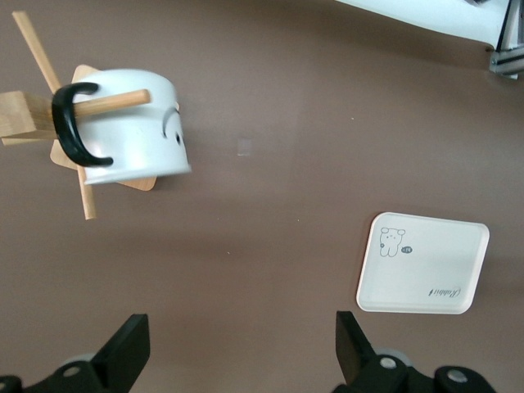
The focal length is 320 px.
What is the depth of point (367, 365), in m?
0.107
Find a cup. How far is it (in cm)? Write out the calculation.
Location: (135, 142)
Edge pixels: (56, 133), (180, 116)
Size in the image = sqrt((180 - 56)**2 + (133 - 116)**2) = 125 px
True size ~ 9.6 cm
Distance from the camera = focal length * true size / size in the image = 320 * 9.6 / 125 = 24.6 cm
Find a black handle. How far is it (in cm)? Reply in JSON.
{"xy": [75, 151], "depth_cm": 22.2}
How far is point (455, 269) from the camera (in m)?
0.719
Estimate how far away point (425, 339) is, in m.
0.737
